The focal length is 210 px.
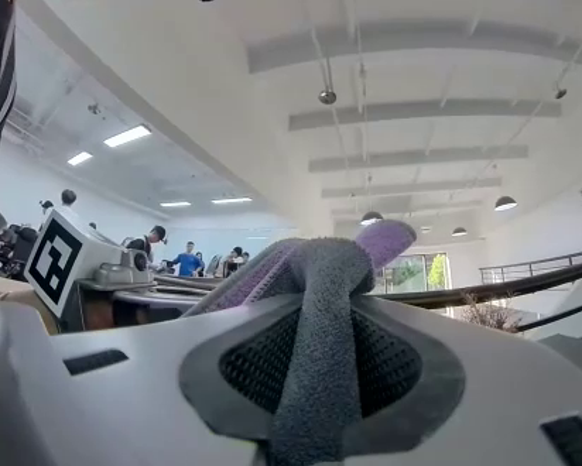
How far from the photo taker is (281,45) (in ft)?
6.866

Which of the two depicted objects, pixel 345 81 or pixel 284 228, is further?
pixel 284 228

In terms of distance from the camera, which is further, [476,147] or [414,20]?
[476,147]

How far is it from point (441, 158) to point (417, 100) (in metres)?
1.974

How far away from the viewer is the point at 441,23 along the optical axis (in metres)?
1.336

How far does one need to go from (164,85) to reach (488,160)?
6.236 m

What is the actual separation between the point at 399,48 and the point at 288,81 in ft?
5.518

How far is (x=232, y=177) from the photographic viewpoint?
263.9 cm

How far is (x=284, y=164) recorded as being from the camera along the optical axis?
13.063 feet

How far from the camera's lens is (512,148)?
3.209 meters

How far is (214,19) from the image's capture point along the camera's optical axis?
1617 mm

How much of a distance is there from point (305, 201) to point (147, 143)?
420.2cm

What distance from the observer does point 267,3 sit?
151.4cm

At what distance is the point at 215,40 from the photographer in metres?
1.767

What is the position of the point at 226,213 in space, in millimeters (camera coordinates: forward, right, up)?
(6544, -1968, 549)

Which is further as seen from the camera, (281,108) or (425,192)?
(425,192)

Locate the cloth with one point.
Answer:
(308, 391)

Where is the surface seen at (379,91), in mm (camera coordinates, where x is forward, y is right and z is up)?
(2725, 1361, 2239)
